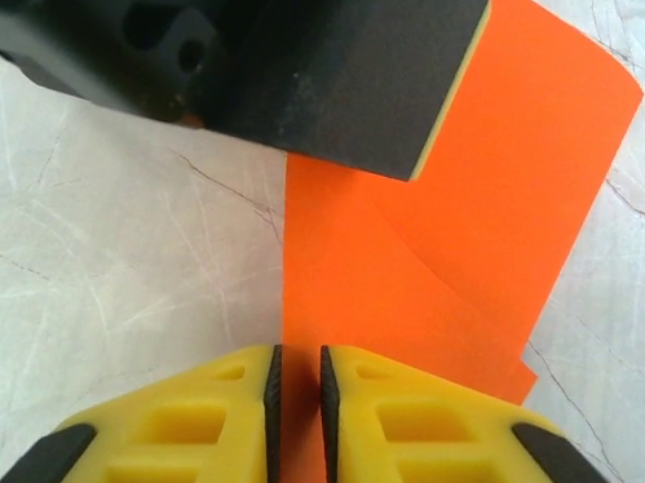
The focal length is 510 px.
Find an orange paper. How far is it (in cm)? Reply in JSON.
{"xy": [432, 271], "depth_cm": 12.6}
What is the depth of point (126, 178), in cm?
12.4
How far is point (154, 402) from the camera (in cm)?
6.9
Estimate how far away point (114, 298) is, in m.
0.115
